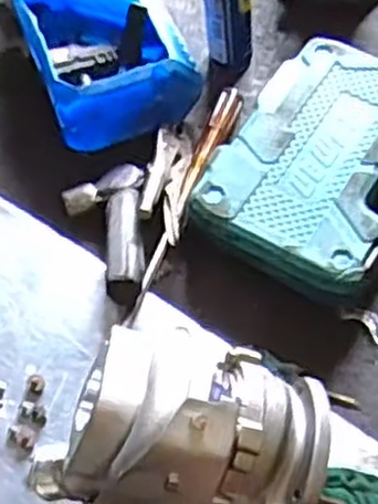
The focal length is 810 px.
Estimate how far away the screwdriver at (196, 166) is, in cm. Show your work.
Edges: (237, 89), (121, 324)
Physical span across the line of sight ≈ 26.8 cm
Span in the image = √((237 - 121)² + (324 - 89)²) = 262 px
Depth = focal length × physical span / span in the image = 810 × 26.8 / 262 = 82.9 cm
